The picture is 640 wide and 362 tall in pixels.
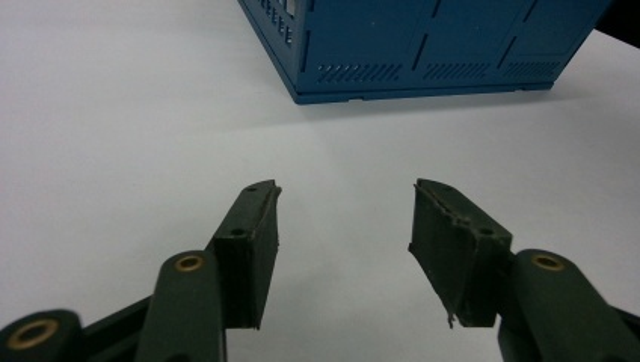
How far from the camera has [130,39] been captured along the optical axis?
0.787 feet

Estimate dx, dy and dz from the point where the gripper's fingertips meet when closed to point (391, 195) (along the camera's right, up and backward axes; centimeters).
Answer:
(2.8, 0.0, -5.6)

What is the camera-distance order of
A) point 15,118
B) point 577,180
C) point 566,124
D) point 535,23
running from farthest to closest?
point 566,124 → point 535,23 → point 577,180 → point 15,118

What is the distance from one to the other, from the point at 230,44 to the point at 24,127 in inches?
5.95

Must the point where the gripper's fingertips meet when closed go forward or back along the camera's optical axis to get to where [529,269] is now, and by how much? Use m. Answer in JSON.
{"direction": "back", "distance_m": 0.051}

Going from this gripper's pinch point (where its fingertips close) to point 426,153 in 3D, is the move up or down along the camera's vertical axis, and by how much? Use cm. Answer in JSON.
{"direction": "up", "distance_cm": 2.5}

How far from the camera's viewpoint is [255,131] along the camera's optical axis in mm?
188

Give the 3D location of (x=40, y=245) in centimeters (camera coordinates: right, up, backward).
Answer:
(-10.3, -2.3, -12.0)

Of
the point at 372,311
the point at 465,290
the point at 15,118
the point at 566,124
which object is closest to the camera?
the point at 465,290

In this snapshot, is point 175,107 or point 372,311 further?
point 175,107

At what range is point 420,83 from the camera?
9.53 inches

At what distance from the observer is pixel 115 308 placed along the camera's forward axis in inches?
4.29

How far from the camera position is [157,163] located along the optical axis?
15.8 cm

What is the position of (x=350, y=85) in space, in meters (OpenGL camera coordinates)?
(0.021, 0.065, -0.221)

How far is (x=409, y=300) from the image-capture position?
0.424 ft

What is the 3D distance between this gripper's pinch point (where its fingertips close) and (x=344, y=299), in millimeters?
40

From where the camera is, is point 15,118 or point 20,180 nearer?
point 20,180

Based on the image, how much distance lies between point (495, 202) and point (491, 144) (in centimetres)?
5.9

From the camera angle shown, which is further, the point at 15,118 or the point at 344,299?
the point at 15,118

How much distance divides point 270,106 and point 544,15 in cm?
21.2

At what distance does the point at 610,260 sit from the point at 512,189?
0.06 metres

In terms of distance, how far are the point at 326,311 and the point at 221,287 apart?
2.65 inches

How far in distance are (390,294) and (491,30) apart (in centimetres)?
20.5

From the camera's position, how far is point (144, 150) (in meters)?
0.16

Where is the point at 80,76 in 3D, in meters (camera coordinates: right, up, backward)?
(-0.145, 0.064, -0.197)

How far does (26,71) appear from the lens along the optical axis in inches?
7.54

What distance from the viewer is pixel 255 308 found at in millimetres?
73
